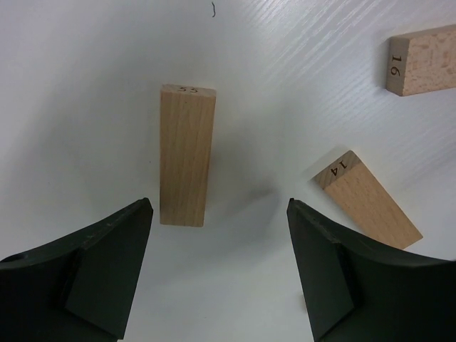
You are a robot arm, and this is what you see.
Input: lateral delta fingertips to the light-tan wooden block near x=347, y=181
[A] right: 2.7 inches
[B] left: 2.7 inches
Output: [A] right: 2.7 inches
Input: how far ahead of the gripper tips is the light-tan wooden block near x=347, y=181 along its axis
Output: 0.3 inches
